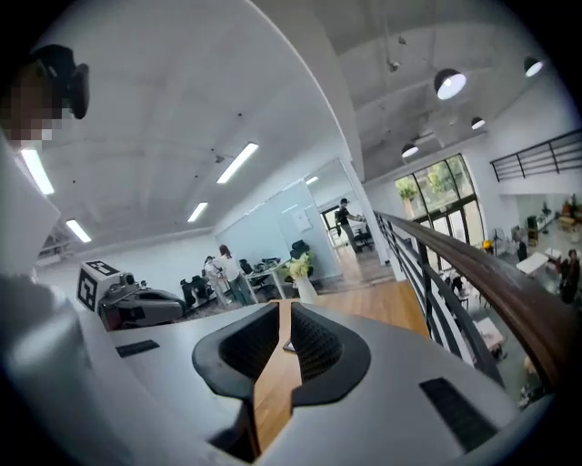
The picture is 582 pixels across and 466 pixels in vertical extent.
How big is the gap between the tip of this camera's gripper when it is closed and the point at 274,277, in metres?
2.738

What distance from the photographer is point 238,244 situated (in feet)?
14.151

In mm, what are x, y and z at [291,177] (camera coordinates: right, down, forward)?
(10, -1332, 3205)

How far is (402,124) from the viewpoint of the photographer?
300.5 centimetres

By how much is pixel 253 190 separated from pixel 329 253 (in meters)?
2.674

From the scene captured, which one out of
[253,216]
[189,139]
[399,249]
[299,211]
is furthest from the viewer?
[253,216]

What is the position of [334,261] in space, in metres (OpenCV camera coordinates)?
(0.977, 0.650, 3.014)

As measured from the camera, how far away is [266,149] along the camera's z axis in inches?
123.73

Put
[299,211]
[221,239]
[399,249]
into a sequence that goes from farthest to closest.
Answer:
[221,239] > [299,211] > [399,249]

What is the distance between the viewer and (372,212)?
97.07 inches

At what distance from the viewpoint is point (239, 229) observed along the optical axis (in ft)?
13.811

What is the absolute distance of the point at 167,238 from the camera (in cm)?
367.8

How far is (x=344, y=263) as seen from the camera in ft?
11.757

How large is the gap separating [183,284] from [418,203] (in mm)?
9127

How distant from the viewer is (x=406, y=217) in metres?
4.473

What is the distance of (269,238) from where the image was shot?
3729 millimetres

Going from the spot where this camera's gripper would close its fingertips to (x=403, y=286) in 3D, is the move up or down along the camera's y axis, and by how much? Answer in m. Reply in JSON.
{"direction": "down", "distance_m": 0.211}

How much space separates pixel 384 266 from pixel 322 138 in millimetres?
2994

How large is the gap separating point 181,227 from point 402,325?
18.518 feet

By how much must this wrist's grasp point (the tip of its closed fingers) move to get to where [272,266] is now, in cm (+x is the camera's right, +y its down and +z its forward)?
(-39.4, 66.1, 279.4)

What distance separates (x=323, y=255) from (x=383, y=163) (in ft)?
13.981

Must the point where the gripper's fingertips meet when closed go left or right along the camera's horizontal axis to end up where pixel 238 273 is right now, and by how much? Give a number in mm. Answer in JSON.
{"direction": "left", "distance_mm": 1189}

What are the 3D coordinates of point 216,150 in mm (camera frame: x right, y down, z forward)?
(-1611, -1792, 2533)

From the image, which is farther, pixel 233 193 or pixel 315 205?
pixel 233 193

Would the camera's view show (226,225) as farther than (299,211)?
Yes

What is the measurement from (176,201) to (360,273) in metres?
5.307
